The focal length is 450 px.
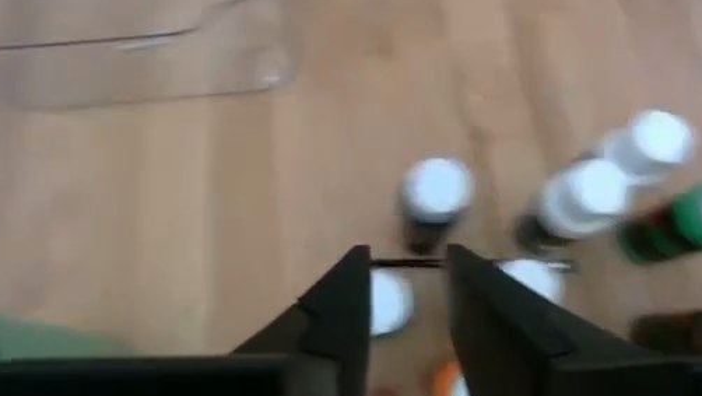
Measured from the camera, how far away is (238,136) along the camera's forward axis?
0.320 metres

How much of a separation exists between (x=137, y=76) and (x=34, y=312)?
6.88 inches

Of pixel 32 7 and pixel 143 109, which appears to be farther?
pixel 32 7

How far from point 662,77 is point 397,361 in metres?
0.273

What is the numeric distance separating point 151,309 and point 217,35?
0.203m

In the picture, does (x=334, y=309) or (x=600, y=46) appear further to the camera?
(x=600, y=46)

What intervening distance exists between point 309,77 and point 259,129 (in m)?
0.053

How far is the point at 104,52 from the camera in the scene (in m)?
0.344

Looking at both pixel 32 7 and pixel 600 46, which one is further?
pixel 32 7

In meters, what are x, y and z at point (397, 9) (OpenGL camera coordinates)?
(0.036, 0.146, -0.343)

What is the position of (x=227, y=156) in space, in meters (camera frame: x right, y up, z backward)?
(-0.086, 0.029, -0.316)

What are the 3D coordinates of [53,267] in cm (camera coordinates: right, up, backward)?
(-19.4, -4.6, -30.0)

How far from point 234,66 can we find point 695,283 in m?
0.342

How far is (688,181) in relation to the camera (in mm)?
293

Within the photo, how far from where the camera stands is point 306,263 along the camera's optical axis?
0.292m

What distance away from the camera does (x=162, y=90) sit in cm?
33.3

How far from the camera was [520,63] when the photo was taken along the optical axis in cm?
32.4

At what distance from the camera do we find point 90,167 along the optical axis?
31.9cm

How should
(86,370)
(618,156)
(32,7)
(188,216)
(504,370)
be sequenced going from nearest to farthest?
(86,370)
(504,370)
(618,156)
(188,216)
(32,7)

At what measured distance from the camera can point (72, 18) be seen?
355 millimetres

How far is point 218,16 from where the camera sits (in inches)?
13.76

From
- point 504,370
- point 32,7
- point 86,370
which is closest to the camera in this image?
point 86,370

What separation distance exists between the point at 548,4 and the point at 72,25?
1.220 ft
